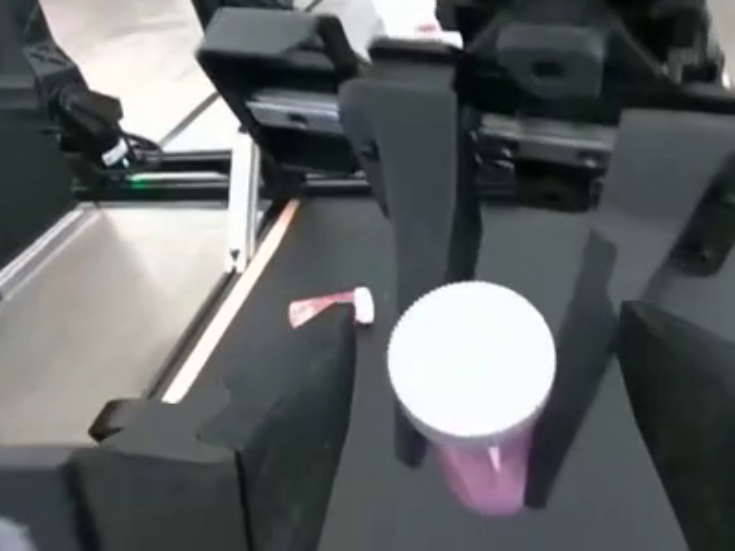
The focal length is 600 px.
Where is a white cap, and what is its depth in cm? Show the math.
Position in the image: (472, 351)
Endpoints: (389, 363), (555, 363)
Apparent span = 555 - 389 = 166 px
Actual span ≈ 2.7 cm
Distance from the camera = focal length * actual span / apparent span = 600 * 2.7 / 166 = 9.8 cm
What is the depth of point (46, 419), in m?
1.583
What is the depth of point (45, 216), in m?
2.226
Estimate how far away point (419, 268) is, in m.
0.129
